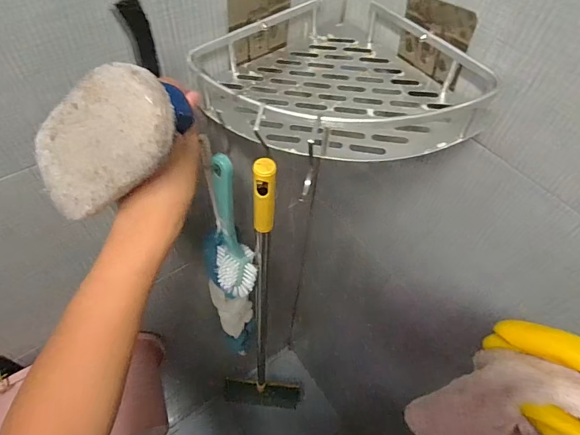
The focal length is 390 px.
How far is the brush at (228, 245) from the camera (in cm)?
42.9
